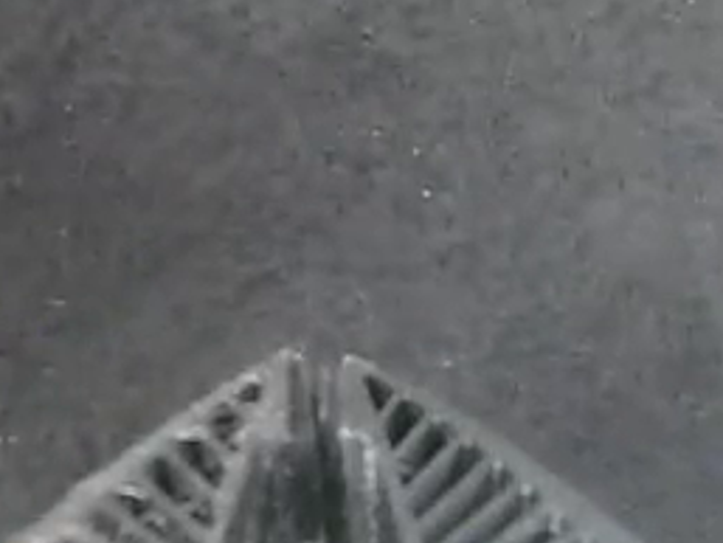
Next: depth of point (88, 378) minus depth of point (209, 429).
Point (88, 378) is farther by 0.056m.

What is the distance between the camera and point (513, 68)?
Roughly 0.188m from the viewpoint.

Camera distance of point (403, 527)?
Around 0.109m.

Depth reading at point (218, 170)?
Around 0.186m.

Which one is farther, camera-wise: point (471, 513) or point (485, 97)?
Point (485, 97) is the farther one.

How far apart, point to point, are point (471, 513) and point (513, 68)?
My estimate is 0.093m.

